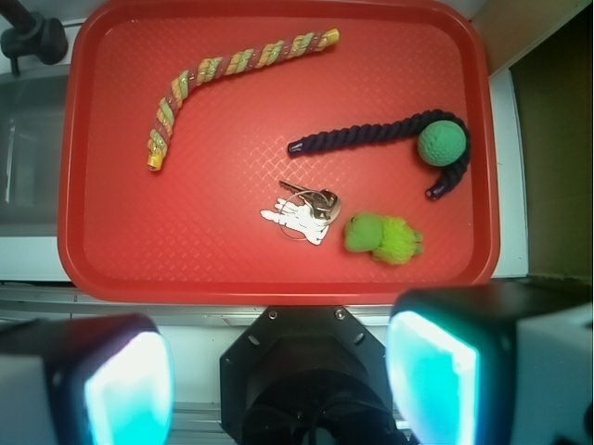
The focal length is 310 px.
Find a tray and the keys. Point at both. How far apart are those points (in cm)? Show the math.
Tray: at (83, 185), depth ~ 28.2 cm
Keys: at (304, 215), depth ~ 28.0 cm
Gap across the image ~ 21.2 cm
Depth gap = 28.2 - 28.0 = 0.2 cm
Total distance = sqrt(gap across the image**2 + depth gap**2) = sqrt(21.2**2 + 0.2**2) = 21.2 cm
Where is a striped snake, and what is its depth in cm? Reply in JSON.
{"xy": [216, 68], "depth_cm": 27.4}
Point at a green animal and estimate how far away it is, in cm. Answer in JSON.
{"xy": [382, 238], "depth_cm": 25.7}
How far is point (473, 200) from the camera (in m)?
0.284
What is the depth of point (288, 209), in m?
0.282
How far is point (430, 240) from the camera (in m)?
0.283
